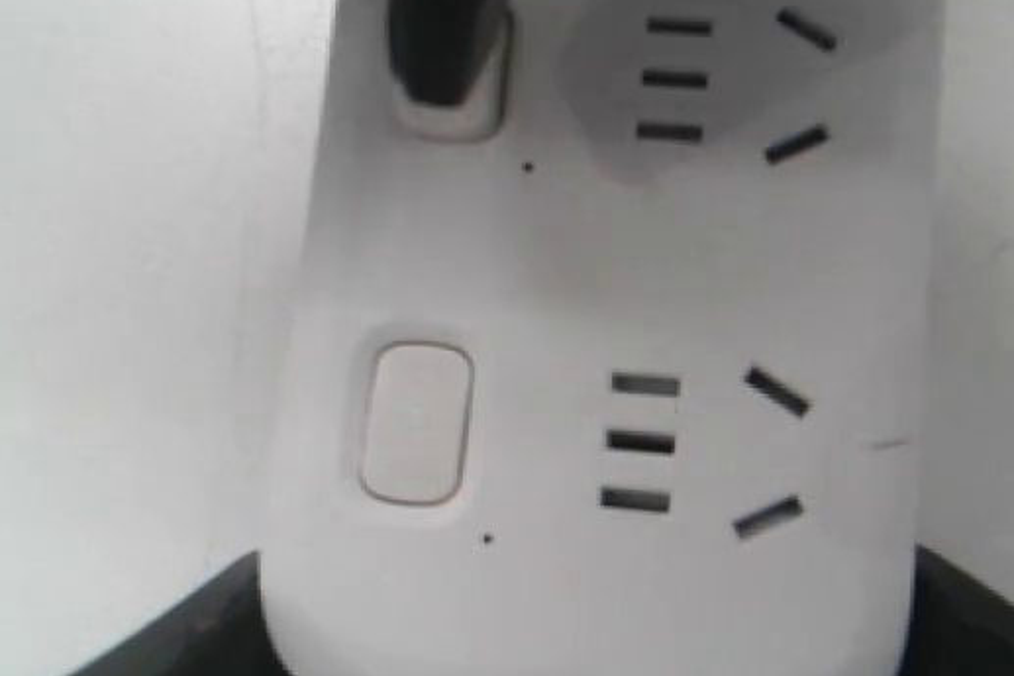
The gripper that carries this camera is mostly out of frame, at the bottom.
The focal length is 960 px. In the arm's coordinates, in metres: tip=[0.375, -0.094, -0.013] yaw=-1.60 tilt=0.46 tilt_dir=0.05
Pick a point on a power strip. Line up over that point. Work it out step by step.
Power strip: at (601, 622)
Going straight down, the gripper lands at: (590, 658)
Offset right in the picture ≈ 0.002 m
Offset up in the picture ≈ 0.007 m
Picture right, in the arm's axes = (cos(yaw), sin(yaw)) = (cos(-1.60), sin(-1.60)) = (-0.029, -1.000)
Picture up, in the arm's axes = (-sin(yaw), cos(yaw)) = (1.000, -0.029)
Move = offset right × picture right + offset up × picture up = 0.002 × (-0.029, -1.000) + 0.007 × (1.000, -0.029) = (0.007, -0.002) m
New position = tip + move = (0.375, -0.094) + (0.007, -0.002) = (0.382, -0.096) m
Length of the move = √(0.007² + (-0.002)²) = 0.007 m
Lined up to begin with (within 0.02 m)? 0.007 < 0.02, so yes
